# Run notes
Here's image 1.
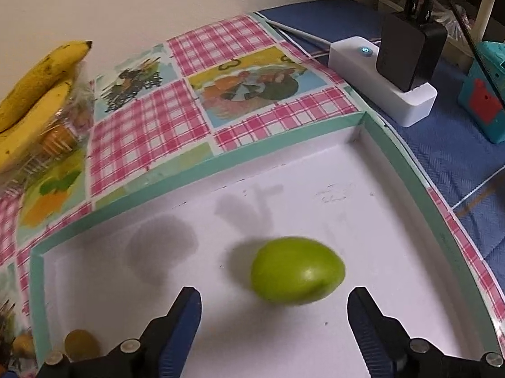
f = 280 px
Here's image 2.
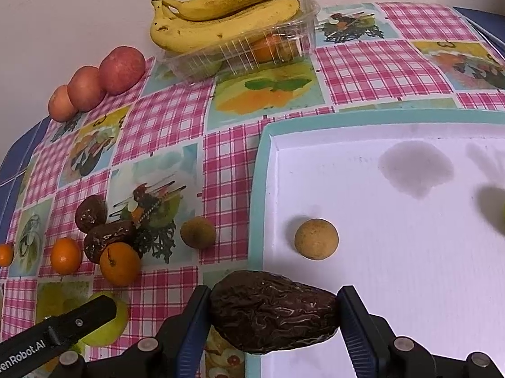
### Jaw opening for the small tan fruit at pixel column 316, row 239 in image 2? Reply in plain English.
I'd estimate 27 millimeters.

